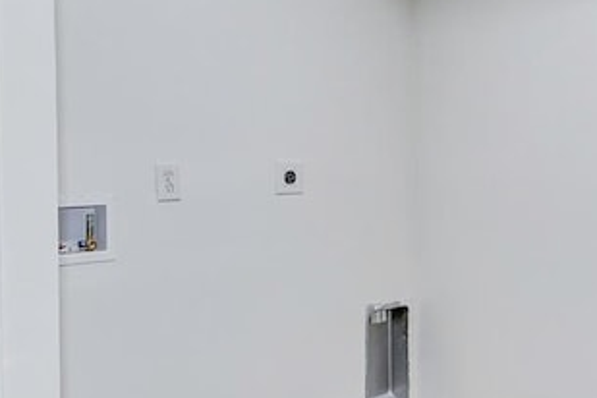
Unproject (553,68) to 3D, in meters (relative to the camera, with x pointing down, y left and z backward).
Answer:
(-0.45, -0.88, -2.31)

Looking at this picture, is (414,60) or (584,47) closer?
(584,47)

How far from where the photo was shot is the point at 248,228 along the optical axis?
7.87 ft

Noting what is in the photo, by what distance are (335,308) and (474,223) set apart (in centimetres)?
63

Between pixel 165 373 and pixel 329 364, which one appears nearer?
pixel 165 373

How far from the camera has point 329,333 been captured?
2656mm

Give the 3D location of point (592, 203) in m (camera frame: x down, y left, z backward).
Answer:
(0.02, -0.97, -2.22)

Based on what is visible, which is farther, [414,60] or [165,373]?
[414,60]

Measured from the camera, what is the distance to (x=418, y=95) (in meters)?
2.82

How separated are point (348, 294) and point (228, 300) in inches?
21.6

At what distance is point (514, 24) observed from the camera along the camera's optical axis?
242 cm

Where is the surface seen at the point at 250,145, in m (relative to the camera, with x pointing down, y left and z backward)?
(-0.18, 0.16, -2.38)

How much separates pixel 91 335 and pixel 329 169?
103cm

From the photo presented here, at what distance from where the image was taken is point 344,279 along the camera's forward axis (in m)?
2.68

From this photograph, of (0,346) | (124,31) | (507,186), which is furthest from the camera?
(507,186)

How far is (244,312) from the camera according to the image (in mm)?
2406

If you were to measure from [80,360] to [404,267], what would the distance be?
1.36 m

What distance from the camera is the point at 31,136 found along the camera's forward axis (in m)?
1.73

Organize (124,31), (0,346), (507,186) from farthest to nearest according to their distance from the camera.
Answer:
(507,186)
(124,31)
(0,346)

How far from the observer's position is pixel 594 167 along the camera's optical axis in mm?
2204

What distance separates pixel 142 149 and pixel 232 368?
81 centimetres

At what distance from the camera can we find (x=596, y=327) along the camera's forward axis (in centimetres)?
225

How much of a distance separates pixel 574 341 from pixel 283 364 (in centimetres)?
102
